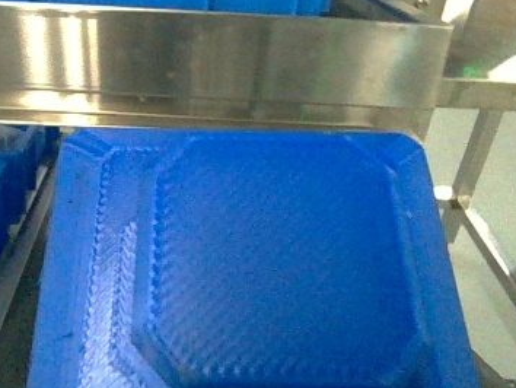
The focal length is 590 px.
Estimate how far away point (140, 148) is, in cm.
6.9
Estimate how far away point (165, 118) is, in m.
0.470
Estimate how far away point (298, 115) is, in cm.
47.4
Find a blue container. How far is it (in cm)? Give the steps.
Location: (249, 314)
Endpoints: (40, 303), (458, 303)
Size in pixels = 458 − 40 = 418 px
True size ≈ 4.5 cm
Distance = focal length × true size ÷ size in pixels = 590 × 4.5 ÷ 418 = 6.4 cm
